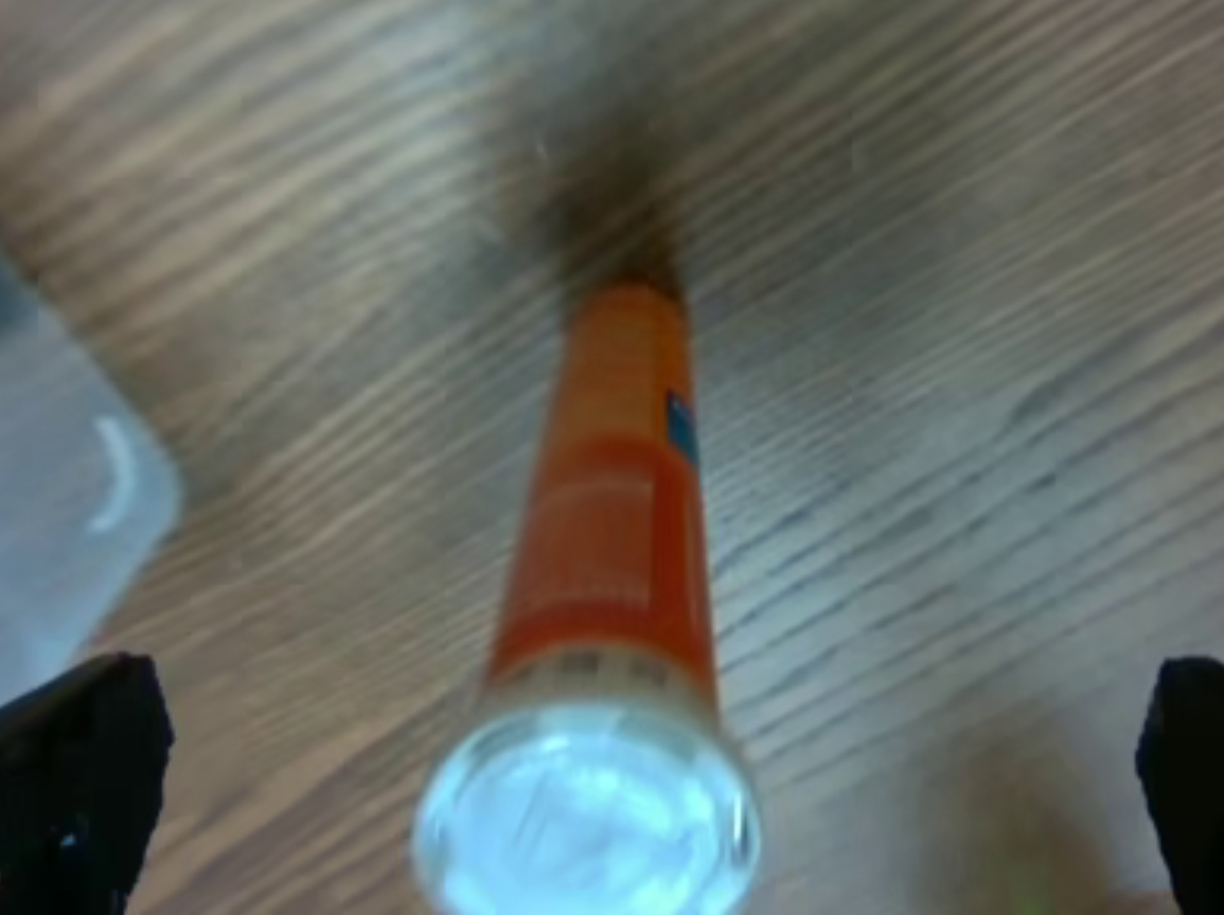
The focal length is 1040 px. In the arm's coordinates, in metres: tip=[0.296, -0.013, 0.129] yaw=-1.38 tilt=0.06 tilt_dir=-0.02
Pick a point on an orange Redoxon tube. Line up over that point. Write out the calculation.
Orange Redoxon tube: at (589, 799)
Spot straight below the gripper: (635, 341)
Error right in the picture ~ -0.005 m
Error up in the picture ~ -0.012 m
Picture right, in the arm's axes = (cos(yaw), sin(yaw)) = (cos(-1.38), sin(-1.38)) = (0.190, -0.982)
Picture up, in the arm's axes = (-sin(yaw), cos(yaw)) = (0.982, 0.190)
Move = error right * picture right + error up * picture up = -0.005 * (0.190, -0.982) + (-0.012) * (0.982, 0.190) = (-0.013, 0.003) m
Target = tip + move = (0.296, -0.013) + (-0.013, 0.003) = (0.283, -0.010) m
Distance to move = sqrt((-0.013)**2 + 0.003**2) = 0.013 m
Lined up before moving (within 0.02 m)? 0.013 < 0.02, so yes
